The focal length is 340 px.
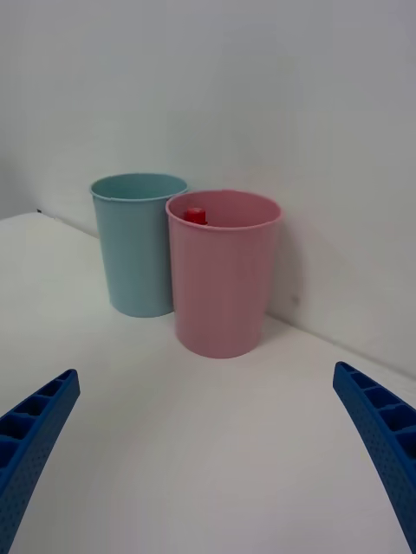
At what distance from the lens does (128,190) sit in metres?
0.63

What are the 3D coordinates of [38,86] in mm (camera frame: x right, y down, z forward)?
(-398, -463, 808)

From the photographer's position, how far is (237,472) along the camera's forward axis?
1.244 ft

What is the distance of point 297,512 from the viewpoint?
0.34m

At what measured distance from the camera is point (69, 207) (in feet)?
3.08

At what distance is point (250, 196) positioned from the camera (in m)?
0.54

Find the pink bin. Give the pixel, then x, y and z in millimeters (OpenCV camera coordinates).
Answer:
(220, 286), at (22, 9, 463)

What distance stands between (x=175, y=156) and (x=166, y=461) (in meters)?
0.50

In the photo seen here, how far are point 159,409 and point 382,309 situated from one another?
1.136ft

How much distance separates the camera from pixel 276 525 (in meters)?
0.33

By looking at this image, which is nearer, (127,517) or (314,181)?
(127,517)

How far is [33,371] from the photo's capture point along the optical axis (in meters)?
0.50

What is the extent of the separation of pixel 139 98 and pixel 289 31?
301mm

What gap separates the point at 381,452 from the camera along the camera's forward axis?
99 mm

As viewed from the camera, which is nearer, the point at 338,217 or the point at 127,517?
the point at 127,517

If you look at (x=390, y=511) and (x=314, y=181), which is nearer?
(x=390, y=511)

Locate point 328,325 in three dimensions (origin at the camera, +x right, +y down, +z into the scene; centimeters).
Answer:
(20.6, 7.7, 56.2)

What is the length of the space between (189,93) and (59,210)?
0.59m
